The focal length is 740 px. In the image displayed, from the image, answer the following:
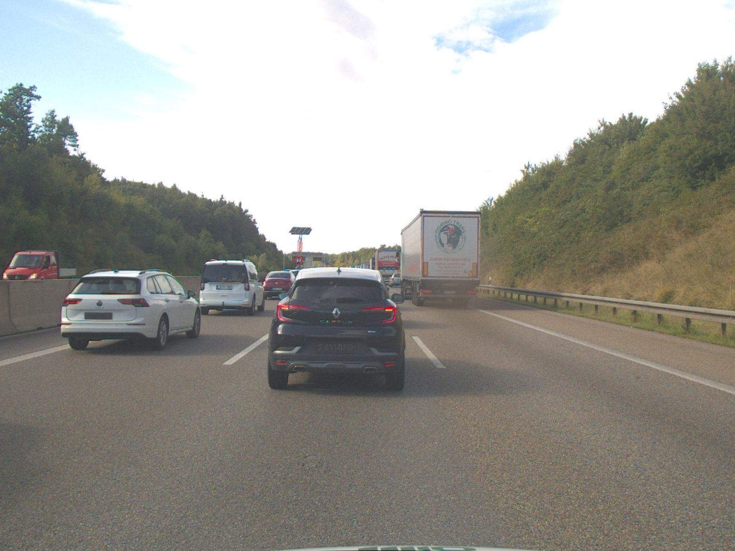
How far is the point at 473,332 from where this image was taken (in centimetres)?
1935

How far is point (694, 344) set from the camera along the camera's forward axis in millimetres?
16436

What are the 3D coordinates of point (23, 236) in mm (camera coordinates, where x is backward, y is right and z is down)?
(-68279, -31446, -3384)

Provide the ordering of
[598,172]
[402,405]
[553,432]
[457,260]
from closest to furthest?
1. [553,432]
2. [402,405]
3. [457,260]
4. [598,172]

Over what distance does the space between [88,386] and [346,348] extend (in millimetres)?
3499

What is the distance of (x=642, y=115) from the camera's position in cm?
7291

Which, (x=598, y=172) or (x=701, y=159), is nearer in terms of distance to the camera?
(x=701, y=159)

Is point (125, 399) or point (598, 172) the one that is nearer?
point (125, 399)

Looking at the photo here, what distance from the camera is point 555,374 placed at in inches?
443

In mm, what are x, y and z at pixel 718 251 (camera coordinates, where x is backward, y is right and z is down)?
(-27888, 13289, -852)

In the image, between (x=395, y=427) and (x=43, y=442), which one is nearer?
(x=43, y=442)

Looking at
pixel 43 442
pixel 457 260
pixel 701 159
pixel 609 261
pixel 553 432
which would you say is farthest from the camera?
pixel 701 159

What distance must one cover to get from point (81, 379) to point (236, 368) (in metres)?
2.31

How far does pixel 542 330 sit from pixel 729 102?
33392 millimetres

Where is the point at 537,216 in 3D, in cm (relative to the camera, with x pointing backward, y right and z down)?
(-7585, 1741, -575)

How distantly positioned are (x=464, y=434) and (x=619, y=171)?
5382 cm

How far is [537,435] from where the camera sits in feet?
23.5

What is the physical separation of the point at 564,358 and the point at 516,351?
1.20 meters

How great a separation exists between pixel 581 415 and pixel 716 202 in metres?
33.7

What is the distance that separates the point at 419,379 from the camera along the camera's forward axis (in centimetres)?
1072

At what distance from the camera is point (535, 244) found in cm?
5564

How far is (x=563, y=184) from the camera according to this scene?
259ft

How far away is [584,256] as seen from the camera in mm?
44717
